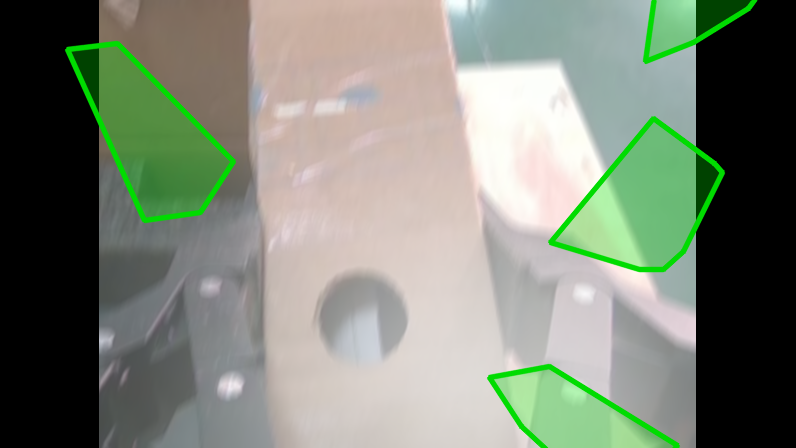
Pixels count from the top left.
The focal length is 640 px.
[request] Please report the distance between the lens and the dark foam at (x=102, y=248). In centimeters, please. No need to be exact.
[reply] 40
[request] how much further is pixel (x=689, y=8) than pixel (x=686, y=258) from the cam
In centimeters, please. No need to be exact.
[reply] 40
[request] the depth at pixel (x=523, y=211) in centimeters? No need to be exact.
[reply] 128
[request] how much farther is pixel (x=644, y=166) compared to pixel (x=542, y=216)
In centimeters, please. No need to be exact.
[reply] 28
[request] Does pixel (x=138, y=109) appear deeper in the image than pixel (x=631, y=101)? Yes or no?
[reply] No
